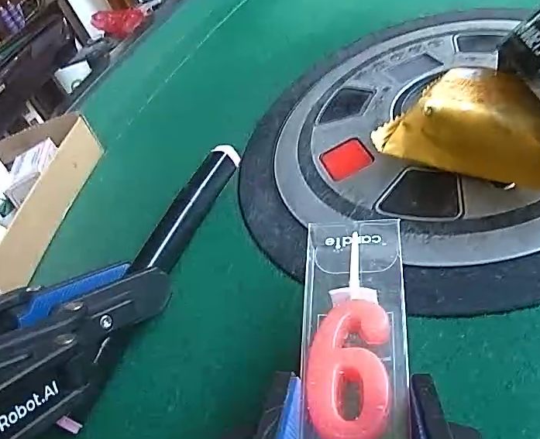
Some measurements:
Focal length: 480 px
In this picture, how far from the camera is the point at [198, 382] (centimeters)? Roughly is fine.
17 cm
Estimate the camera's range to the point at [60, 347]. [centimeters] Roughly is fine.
13 cm
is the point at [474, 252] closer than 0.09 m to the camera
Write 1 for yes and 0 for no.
0
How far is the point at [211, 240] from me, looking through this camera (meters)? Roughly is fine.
0.23 m
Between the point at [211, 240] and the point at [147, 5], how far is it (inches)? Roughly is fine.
111 in
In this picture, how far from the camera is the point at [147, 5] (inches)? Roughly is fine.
103 in
